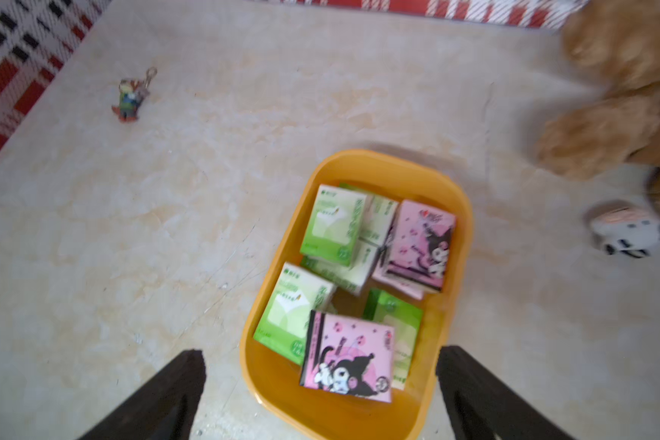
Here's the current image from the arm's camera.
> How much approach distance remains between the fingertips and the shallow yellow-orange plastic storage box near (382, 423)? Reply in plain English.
The shallow yellow-orange plastic storage box near (382, 423): 71 millimeters.
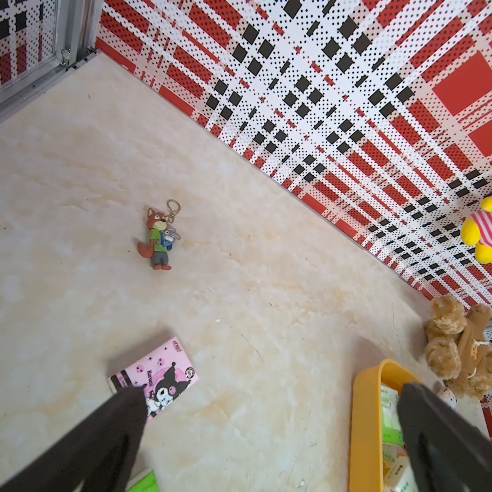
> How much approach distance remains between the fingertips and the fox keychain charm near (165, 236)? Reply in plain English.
The fox keychain charm near (165, 236): 267 millimeters.
